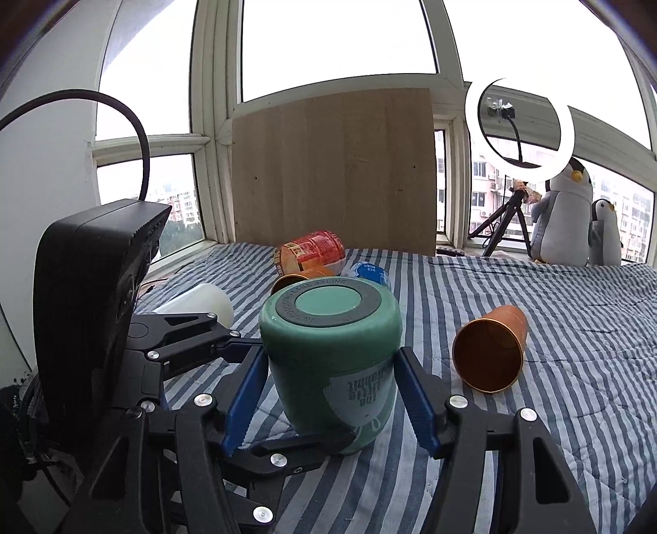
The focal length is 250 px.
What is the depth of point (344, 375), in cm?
10.7
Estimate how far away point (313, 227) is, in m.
0.621
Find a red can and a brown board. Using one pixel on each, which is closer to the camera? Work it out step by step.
Red can: pixel (318, 249), depth ≈ 39.9 cm
Brown board: pixel (345, 164), depth ≈ 54.5 cm
Depths: 39.9 < 54.5
Closer: red can
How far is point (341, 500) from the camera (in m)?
0.123
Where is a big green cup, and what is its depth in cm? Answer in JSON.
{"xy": [331, 334], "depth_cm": 10.4}
